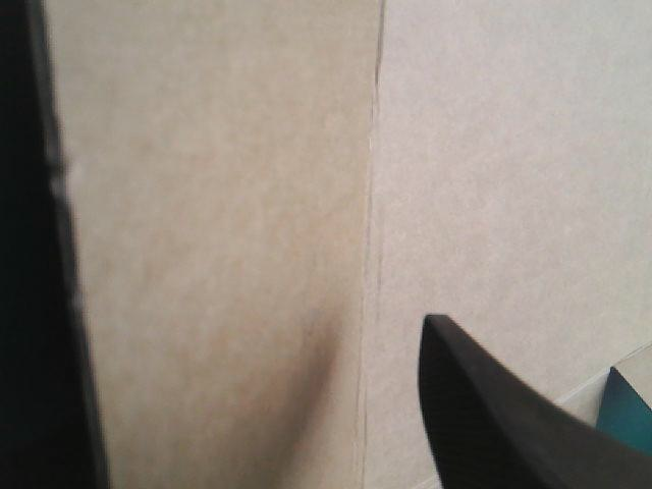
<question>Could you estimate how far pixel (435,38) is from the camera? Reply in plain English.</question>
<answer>Its depth is about 146 mm.</answer>
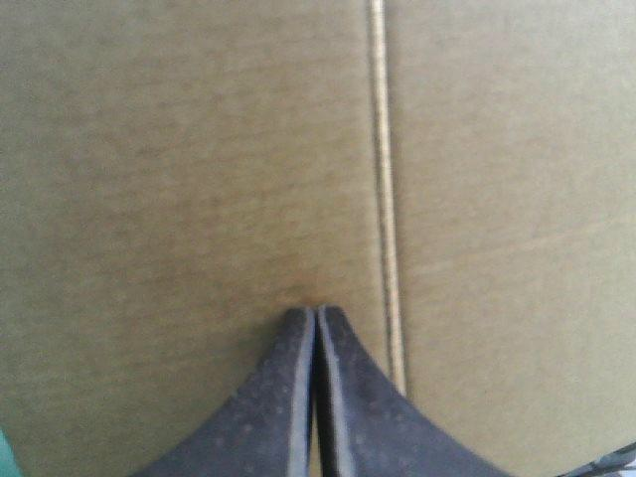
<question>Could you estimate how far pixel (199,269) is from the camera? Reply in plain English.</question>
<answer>Its depth is about 110 mm.</answer>
